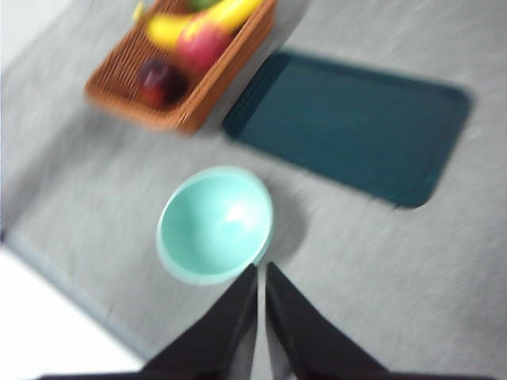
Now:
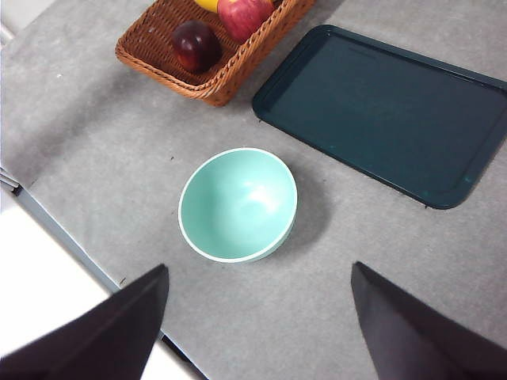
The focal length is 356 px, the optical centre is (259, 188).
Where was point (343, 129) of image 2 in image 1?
[311, 142]
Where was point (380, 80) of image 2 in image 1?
[341, 93]
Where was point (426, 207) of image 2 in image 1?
[397, 206]
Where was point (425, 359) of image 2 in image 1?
on the gripper
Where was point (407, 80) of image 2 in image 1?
[365, 91]
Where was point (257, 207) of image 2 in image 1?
[236, 225]
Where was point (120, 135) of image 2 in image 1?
[96, 170]
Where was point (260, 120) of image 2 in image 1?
[231, 143]
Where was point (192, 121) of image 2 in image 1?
[166, 149]
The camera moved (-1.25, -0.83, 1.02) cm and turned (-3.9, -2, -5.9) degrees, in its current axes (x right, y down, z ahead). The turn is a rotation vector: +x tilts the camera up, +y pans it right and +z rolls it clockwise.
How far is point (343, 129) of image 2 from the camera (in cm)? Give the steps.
Same point in image 1: (311, 142)
Lens distortion: small
Corrected for the turn = (311, 142) rotated by (3.9, 2, 5.9) degrees = (330, 123)
Disparity in x = 330 - 343 = -13 px
Pixels from centre = 330 - 259 = 71 px
Depth = (focal length · move right - pixels from centre · move ahead) / disparity = (356 · (-1.25) - 71 · 1.02) / (-13) = (-445 - 72.42) / (-13) = -517.42 / (-13) = 39.8 cm
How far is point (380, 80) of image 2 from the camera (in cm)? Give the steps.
Same point in image 1: (341, 93)
Lens distortion: small
Corrected for the turn = (341, 93) rotated by (3.9, 2, 5.9) degrees = (367, 75)
Disparity in x = 367 - 380 = -13 px
Pixels from centre = 367 - 259 = 108 px
Depth = (focal length · move right - pixels from centre · move ahead) / disparity = (356 · (-1.25) - 108 · 1.02) / (-13) = (-445 - 110.16) / (-13) = -555.16 / (-13) = 42.7 cm
